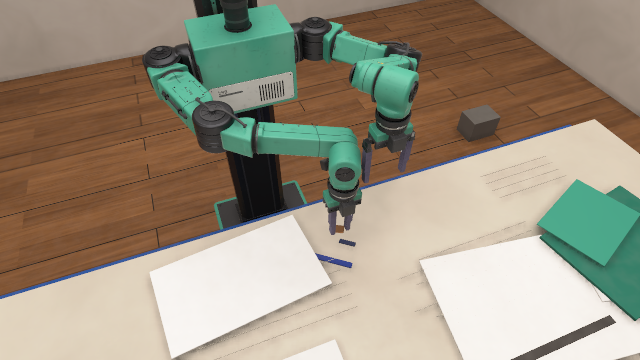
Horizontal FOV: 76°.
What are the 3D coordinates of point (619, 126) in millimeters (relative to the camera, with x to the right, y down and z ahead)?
(1851, -331, 2542)

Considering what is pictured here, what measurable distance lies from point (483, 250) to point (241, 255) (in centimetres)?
63.6

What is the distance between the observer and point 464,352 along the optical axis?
2.984 ft

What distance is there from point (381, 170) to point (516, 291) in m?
1.349

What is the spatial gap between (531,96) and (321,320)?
2442mm

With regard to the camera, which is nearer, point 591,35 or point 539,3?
point 591,35

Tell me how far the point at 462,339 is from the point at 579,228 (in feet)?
1.549

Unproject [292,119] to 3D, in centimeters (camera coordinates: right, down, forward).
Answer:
(-17.5, -38.4, 261.1)

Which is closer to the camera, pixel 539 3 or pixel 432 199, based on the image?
pixel 432 199

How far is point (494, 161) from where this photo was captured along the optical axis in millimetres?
1315

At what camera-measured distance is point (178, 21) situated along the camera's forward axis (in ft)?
10.046

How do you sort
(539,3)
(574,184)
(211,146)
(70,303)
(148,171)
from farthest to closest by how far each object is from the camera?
(539,3) → (148,171) → (574,184) → (70,303) → (211,146)

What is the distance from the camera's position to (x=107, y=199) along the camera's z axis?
218.2 centimetres

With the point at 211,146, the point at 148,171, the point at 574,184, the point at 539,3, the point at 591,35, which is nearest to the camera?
the point at 211,146

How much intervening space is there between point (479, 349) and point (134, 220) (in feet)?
5.764

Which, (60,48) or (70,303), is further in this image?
(60,48)

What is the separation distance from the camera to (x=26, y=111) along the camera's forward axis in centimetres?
268.6

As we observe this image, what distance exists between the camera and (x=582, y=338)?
3.045 ft

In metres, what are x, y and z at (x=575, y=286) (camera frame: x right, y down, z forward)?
(0.629, 0.262, 1.013)

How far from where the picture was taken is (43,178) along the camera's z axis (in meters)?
2.287

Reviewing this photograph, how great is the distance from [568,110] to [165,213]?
2.531 meters

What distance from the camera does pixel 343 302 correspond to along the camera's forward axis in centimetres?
99.9

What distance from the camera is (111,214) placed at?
2115 mm
